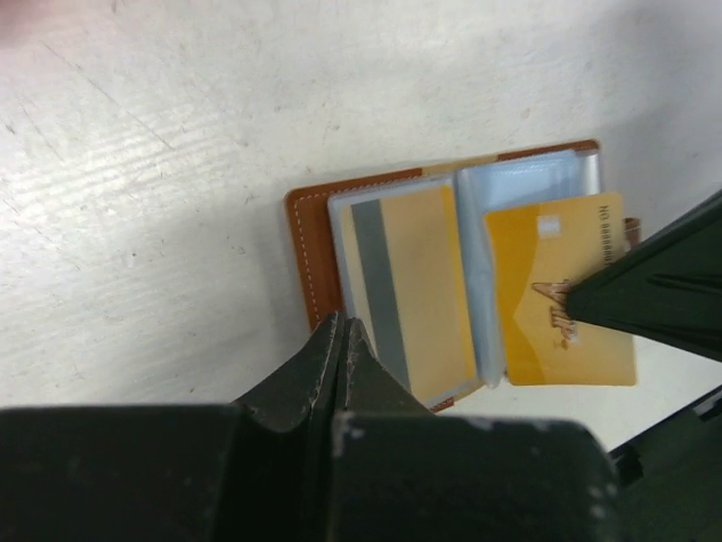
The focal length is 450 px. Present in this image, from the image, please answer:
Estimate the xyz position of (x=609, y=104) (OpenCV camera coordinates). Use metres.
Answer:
(0.123, -0.082, 0.220)

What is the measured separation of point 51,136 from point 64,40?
0.030 m

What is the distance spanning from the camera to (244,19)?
0.158 metres

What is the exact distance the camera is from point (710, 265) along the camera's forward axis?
15.3cm

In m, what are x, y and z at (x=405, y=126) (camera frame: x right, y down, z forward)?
(0.018, -0.059, 0.184)

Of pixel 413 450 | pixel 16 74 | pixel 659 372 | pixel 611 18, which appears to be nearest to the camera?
pixel 413 450

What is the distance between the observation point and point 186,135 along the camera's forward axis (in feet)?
0.514

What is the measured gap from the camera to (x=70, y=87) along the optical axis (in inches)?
5.63

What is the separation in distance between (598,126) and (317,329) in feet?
0.592

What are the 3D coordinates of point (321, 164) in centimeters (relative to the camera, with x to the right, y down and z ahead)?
(-1.5, -4.1, 17.4)

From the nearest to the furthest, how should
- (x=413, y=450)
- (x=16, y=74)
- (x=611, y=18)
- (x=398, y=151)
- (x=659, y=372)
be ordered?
(x=413, y=450)
(x=16, y=74)
(x=398, y=151)
(x=611, y=18)
(x=659, y=372)

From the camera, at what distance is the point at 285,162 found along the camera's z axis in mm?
170

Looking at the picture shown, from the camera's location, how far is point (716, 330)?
0.514ft

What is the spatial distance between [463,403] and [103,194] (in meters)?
0.173

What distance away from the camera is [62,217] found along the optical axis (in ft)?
0.480

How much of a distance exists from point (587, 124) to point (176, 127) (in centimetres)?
18.6

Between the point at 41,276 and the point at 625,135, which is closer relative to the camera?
the point at 41,276

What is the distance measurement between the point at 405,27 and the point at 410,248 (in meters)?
0.089

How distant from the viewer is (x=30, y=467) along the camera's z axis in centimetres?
3.1

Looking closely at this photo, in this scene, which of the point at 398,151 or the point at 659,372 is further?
the point at 659,372

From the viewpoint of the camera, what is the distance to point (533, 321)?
197mm

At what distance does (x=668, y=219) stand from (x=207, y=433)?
0.923 ft

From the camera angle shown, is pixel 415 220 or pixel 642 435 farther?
pixel 642 435
